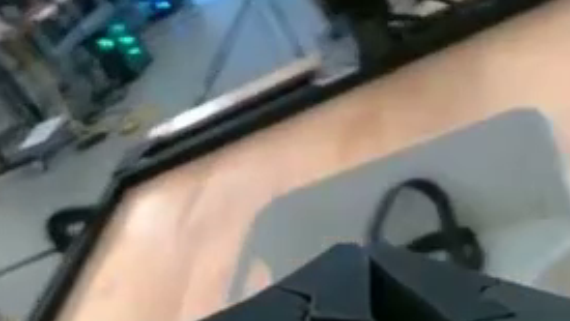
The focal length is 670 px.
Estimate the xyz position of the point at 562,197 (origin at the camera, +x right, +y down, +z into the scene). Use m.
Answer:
(0.164, 0.022, 0.393)

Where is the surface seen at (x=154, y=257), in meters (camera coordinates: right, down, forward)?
(-0.128, 0.096, 0.664)

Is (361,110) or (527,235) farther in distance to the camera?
(361,110)

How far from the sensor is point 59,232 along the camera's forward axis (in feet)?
2.654

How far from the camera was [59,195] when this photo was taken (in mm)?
3734

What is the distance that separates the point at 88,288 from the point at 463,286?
646 mm

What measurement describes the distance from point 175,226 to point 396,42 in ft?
1.025

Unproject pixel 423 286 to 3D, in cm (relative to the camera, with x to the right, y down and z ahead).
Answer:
(1.7, 1.5, 8.2)

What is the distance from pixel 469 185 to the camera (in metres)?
0.419

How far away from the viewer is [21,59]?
4411 millimetres

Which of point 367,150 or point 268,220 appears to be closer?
point 268,220

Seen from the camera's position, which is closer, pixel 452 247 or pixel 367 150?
pixel 452 247

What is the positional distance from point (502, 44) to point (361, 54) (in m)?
0.157

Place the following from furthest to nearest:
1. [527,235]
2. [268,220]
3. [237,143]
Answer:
[237,143]
[268,220]
[527,235]

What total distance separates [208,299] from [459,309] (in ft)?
1.625

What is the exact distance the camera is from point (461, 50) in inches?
27.49

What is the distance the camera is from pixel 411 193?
43.2cm

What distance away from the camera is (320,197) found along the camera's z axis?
44.4 cm

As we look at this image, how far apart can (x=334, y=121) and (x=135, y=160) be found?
29.5 centimetres

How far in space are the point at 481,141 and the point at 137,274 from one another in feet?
1.249

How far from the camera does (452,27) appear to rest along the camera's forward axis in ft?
2.334

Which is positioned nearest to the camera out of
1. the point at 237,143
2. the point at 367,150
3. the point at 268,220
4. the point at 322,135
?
the point at 268,220

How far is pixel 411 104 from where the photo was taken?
653 millimetres
